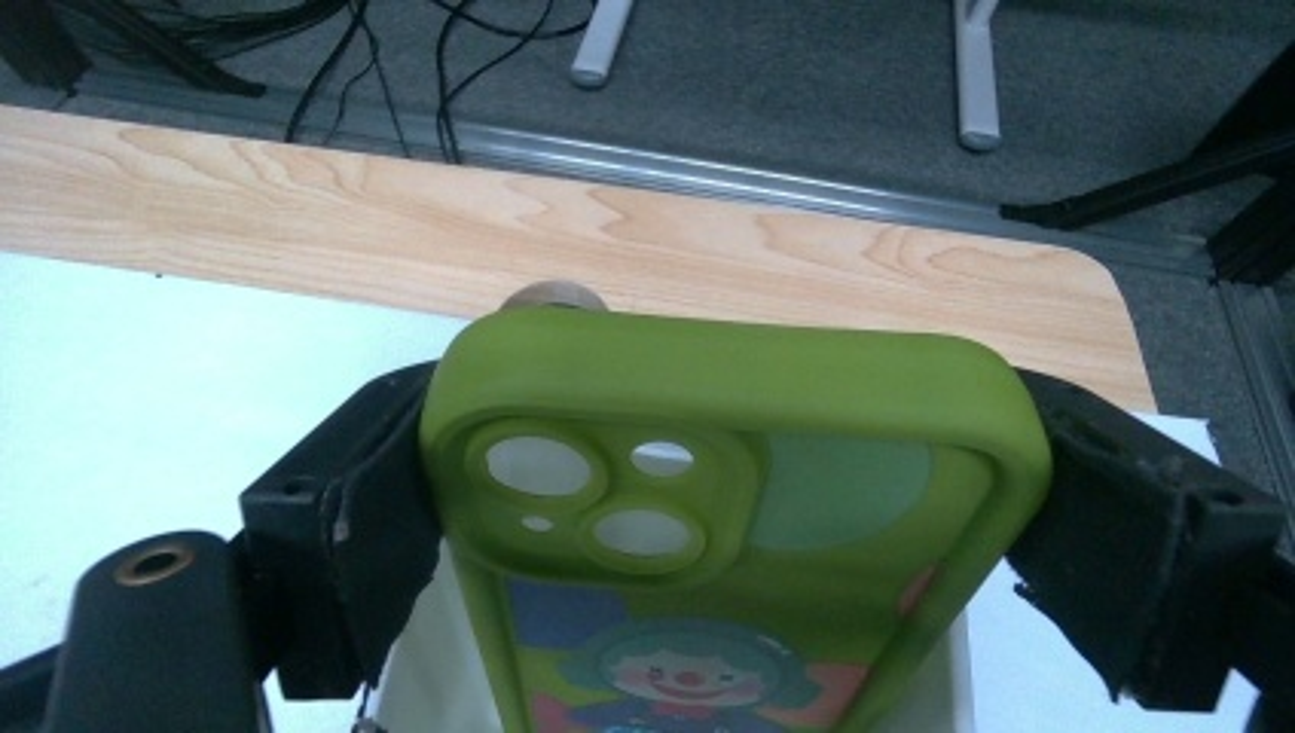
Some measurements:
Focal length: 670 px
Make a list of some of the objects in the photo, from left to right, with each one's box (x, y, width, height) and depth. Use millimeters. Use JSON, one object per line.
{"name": "black cable", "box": [437, 0, 119, 165], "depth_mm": 1208}
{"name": "white metal table leg", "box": [571, 0, 64, 89], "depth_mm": 1273}
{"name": "white metal table leg", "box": [953, 0, 49, 153], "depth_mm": 1263}

